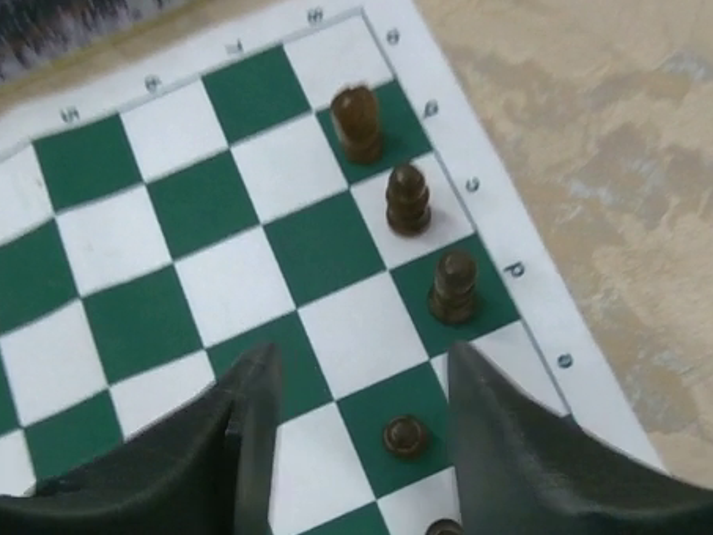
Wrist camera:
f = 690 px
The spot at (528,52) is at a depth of 28 cm.
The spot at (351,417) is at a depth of 24 cm.
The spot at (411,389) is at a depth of 24 cm.
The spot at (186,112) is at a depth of 29 cm.
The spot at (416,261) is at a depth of 26 cm.
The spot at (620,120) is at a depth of 27 cm.
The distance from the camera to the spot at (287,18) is 29 cm.
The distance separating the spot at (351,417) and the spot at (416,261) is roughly 6 cm.
